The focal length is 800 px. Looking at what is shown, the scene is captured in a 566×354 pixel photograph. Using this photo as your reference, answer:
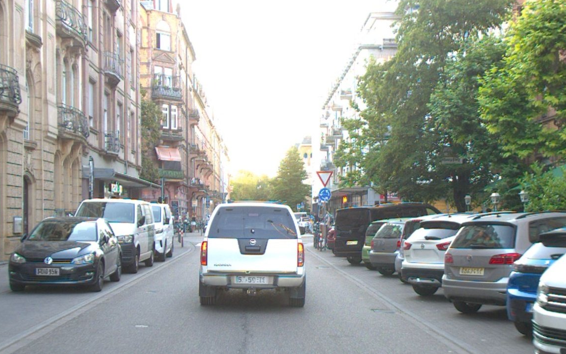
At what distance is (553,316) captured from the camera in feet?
23.4

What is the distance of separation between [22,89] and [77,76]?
8.86m

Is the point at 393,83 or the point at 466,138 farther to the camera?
the point at 393,83

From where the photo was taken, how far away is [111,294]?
15730mm

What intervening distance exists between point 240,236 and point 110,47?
95.0ft

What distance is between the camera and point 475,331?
1100cm

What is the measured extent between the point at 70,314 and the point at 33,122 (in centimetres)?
1551

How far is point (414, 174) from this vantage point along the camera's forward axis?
1412 inches

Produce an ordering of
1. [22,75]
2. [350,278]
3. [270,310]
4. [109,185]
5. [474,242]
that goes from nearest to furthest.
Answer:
[474,242] → [270,310] → [350,278] → [22,75] → [109,185]

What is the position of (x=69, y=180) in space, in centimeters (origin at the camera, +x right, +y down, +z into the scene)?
(-825, 16, 3118)

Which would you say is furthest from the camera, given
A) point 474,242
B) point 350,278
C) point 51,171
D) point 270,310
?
point 51,171

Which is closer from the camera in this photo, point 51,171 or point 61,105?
point 51,171

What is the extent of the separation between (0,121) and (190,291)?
28.4 ft

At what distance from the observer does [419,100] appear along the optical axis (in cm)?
3799

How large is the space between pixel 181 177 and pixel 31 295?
56.9 meters

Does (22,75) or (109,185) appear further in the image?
(109,185)

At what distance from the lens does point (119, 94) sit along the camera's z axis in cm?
4219

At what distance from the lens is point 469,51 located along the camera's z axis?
3109 cm

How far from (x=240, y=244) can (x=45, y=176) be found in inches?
624

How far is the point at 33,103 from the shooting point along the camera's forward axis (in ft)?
87.6

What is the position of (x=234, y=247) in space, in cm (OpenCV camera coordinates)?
(-78, 110, 1294)

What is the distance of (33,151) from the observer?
26.2 metres

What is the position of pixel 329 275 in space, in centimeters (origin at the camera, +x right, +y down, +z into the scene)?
(130, 261, 2217)
